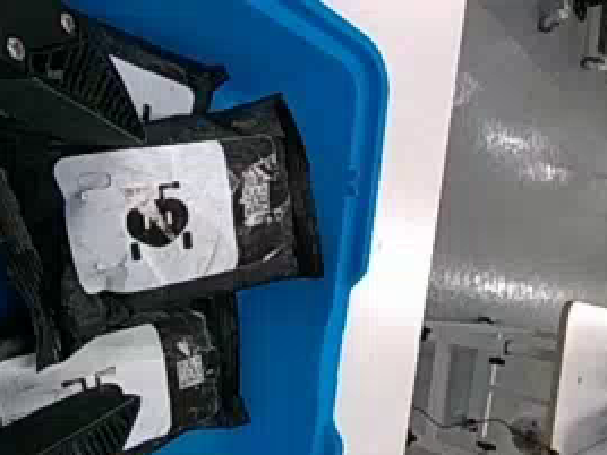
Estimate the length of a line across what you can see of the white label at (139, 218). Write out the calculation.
True span ≈ 6.6 cm
Opposite edges: (68, 230), (232, 203)
Span in the image = √((232 - 68)² + (230 - 203)²) = 166 px
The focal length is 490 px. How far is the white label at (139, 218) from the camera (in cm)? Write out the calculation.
Distance = focal length × true span / span in the image = 490 × 6.6 / 166 = 19.5 cm
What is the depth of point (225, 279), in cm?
22.0
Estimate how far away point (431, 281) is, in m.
1.930
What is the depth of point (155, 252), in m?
0.199
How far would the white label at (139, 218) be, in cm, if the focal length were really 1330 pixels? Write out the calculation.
Distance = focal length × true span / span in the image = 1330 × 6.6 / 166 = 52.9 cm
